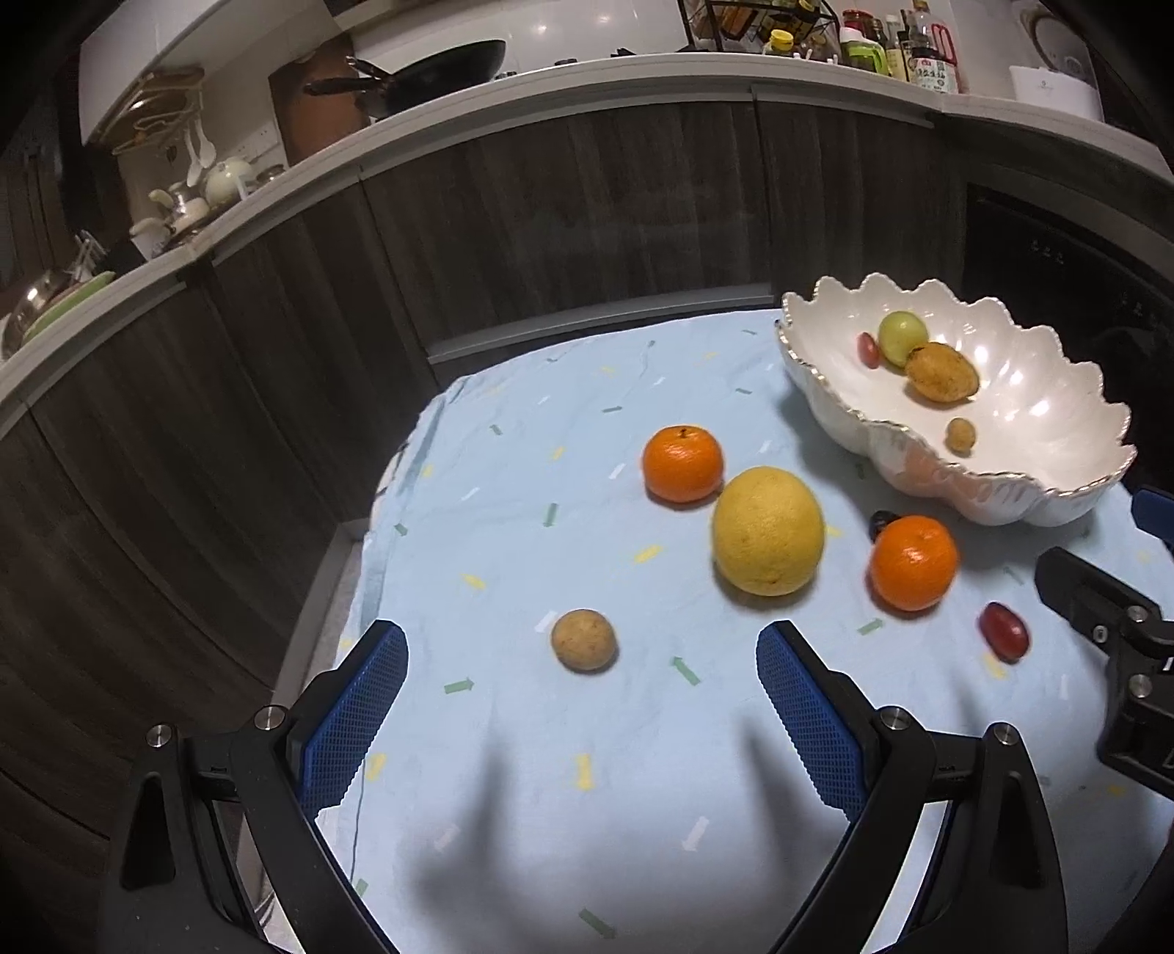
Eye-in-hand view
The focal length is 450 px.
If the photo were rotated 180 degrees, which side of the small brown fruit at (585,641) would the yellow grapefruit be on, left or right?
Left

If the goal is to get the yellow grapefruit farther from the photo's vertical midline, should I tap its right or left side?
Left

